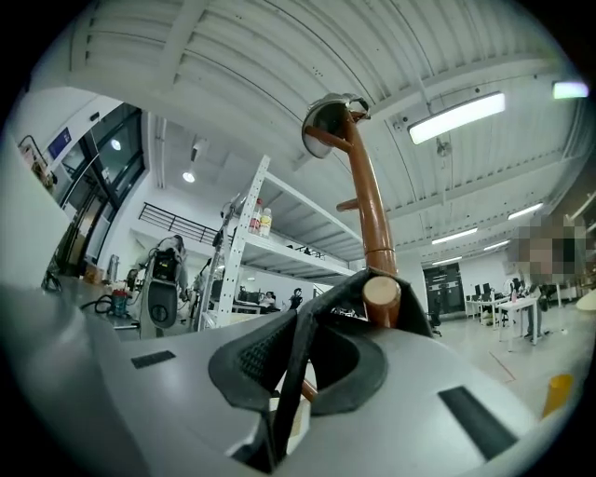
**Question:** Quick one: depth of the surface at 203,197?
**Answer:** approximately 5.28 m

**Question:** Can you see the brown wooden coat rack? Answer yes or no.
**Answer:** yes

